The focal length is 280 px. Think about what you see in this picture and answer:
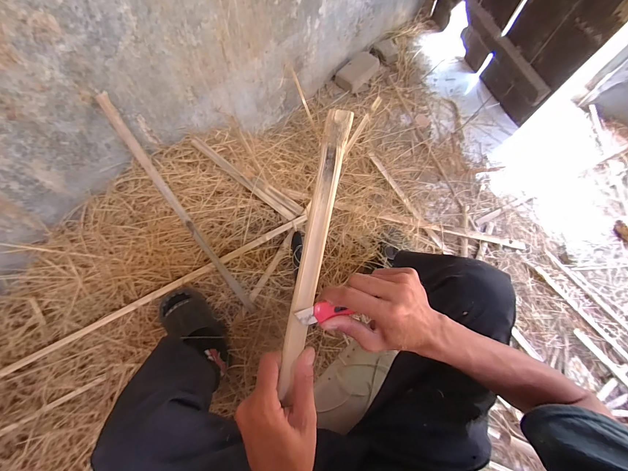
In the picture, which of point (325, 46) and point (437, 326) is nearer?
point (437, 326)

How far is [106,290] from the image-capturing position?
78.1 cm

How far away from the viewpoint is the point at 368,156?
1.090 m

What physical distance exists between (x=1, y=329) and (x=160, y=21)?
90.9cm

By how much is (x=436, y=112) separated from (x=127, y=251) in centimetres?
131.1

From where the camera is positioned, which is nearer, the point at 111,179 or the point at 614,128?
the point at 111,179

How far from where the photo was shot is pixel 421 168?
112.4 centimetres

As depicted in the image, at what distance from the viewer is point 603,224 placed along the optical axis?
1.049 m

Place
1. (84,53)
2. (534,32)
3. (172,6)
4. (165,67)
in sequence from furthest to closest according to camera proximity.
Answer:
(534,32)
(165,67)
(172,6)
(84,53)

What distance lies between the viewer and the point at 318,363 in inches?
33.14

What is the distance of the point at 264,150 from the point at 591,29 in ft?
3.530

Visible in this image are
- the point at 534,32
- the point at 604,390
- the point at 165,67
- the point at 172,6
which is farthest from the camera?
the point at 534,32

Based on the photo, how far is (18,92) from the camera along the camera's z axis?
1.753 feet

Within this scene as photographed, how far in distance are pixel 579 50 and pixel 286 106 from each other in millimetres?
1003

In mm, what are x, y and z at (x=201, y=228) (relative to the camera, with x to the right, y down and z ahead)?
(-333, -22, 818)

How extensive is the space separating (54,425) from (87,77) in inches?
34.36

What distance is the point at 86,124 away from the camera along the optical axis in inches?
25.78

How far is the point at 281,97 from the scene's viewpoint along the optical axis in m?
1.103

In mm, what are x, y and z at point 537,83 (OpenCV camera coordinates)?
(836, -569, 1032)

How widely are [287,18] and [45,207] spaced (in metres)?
0.885

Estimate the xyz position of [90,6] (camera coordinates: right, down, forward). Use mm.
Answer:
(-430, -439, 531)

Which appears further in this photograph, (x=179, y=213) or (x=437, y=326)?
(x=179, y=213)

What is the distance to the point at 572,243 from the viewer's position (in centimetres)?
105.8
